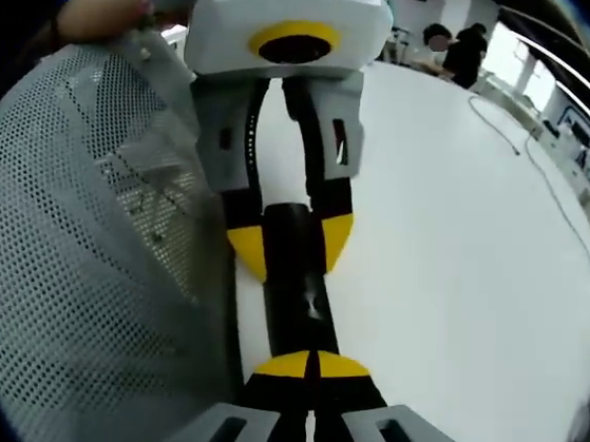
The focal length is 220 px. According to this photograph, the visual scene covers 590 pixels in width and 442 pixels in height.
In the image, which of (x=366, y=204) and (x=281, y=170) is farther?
(x=281, y=170)

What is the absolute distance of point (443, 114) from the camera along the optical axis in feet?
1.200

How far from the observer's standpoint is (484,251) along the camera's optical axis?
17.3 centimetres

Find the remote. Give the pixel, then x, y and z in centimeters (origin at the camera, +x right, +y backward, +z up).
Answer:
(297, 288), at (0.1, -14.0, -4.4)

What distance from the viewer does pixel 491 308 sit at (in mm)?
137

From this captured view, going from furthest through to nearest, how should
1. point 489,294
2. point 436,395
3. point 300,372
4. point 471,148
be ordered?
point 471,148
point 489,294
point 436,395
point 300,372

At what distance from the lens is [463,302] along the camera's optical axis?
5.65 inches

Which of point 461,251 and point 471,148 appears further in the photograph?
point 471,148

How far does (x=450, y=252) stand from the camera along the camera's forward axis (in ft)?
0.566

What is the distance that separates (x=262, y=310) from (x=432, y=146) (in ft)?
1.037

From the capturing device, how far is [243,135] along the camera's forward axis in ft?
0.355

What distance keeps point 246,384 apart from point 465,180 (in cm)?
32.6

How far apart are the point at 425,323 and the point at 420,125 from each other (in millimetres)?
323

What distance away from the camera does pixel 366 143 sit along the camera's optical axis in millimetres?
261

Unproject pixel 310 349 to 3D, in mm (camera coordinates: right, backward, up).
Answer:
(9, -117, -76)

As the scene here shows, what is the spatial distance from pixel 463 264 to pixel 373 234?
0.324 ft

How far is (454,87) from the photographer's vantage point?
0.588 meters

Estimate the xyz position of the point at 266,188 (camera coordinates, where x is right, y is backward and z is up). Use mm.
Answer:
(-27, -210, 31)
